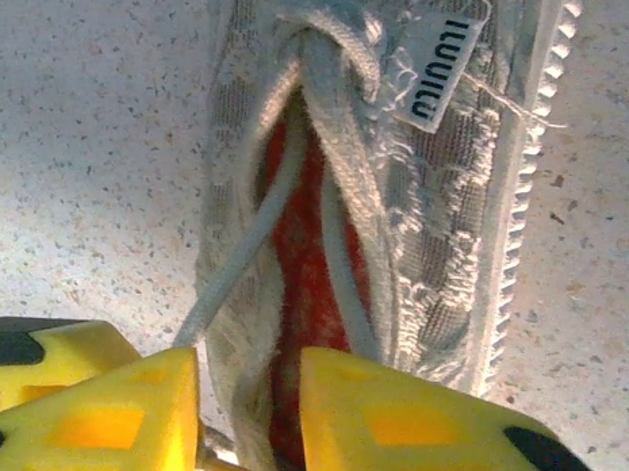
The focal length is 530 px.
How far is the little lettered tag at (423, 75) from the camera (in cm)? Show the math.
Actual span ~ 2.4 cm
Edges: (403, 120), (451, 14)
Span in pixels = sqrt((451 - 403)**2 + (120 - 14)**2) = 116 px
Distance from the camera = focal length * actual span / span in pixels = 530 * 2.4 / 116 = 11.0 cm
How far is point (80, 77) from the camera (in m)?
0.233
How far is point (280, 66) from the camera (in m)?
0.100
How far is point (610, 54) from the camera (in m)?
0.136
